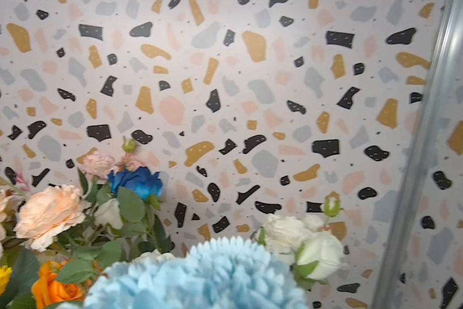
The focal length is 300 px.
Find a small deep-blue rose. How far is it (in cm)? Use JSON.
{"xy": [144, 182], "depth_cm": 44.8}
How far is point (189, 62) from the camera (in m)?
0.628
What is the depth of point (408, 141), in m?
0.612
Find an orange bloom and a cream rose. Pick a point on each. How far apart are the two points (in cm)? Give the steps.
Orange bloom: pixel (50, 291), depth ≈ 38.1 cm
Cream rose: pixel (50, 212), depth ≈ 31.2 cm
Offset across the image ≈ 10.1 cm
Depth offset = 38.1 - 31.2 = 6.9 cm
Total distance = √(offset across the image² + depth offset²) = √(10.1² + 6.9²) = 12.2 cm
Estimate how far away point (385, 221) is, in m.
0.664
